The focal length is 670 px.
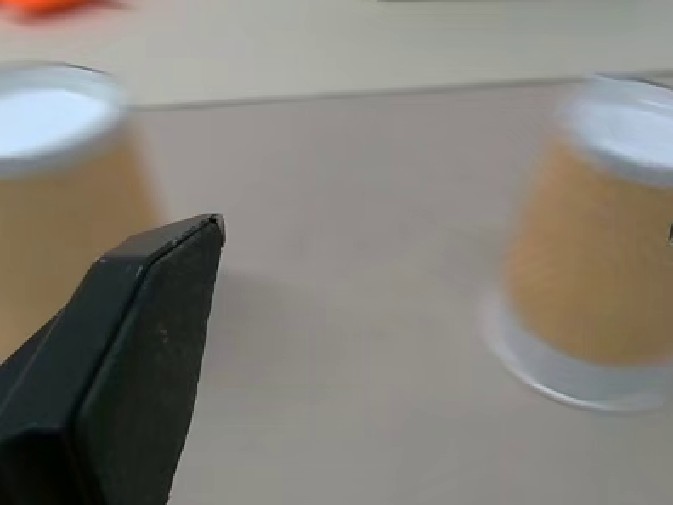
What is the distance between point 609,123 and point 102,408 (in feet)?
0.523

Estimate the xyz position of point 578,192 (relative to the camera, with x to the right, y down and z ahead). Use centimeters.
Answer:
(6.6, -1.6, 17.8)

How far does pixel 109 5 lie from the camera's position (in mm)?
443

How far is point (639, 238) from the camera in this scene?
17.3 centimetres

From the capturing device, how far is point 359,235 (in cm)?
27.6

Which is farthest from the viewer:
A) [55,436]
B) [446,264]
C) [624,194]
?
[446,264]

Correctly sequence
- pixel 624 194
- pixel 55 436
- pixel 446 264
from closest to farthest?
pixel 55 436, pixel 624 194, pixel 446 264

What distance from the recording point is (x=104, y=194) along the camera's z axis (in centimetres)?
18.7

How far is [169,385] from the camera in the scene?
0.269ft

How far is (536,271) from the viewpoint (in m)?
0.201

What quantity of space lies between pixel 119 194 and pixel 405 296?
11.0 centimetres

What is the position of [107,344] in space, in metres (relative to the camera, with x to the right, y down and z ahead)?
(-0.022, 0.009, 0.069)

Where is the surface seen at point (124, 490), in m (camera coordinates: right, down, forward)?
(-0.021, 0.024, 0.071)

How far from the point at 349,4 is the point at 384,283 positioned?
27.9 cm

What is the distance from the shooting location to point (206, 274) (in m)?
0.097

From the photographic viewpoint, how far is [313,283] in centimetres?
25.6

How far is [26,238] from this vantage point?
0.578ft

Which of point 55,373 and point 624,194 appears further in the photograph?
point 624,194

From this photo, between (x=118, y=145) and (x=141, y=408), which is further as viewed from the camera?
(x=118, y=145)

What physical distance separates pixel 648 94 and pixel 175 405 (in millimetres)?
171

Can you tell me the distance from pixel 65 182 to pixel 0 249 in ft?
0.076

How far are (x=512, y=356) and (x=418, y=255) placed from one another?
5.9 centimetres
